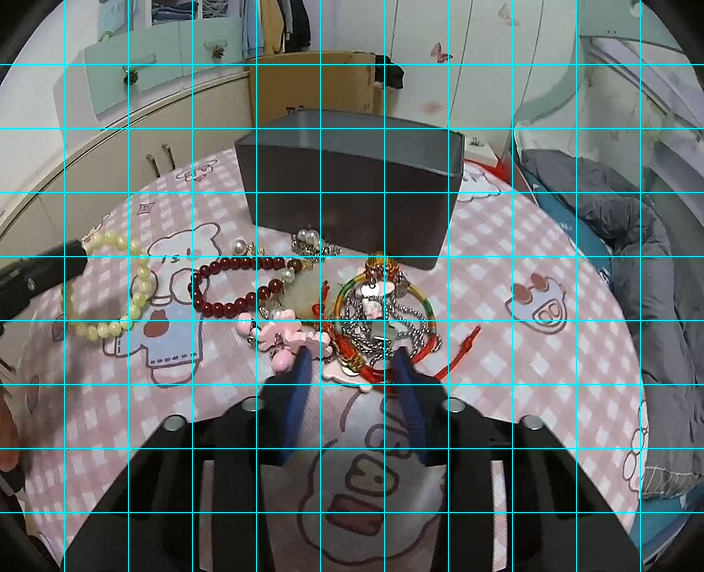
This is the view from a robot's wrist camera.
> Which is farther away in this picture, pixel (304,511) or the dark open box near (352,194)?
The dark open box near (352,194).
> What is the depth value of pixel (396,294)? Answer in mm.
156 mm.
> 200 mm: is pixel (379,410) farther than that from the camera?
Nope.
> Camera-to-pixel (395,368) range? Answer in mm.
113 mm.
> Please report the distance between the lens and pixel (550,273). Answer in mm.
176 mm.
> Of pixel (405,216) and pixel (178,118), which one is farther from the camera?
Pixel (178,118).
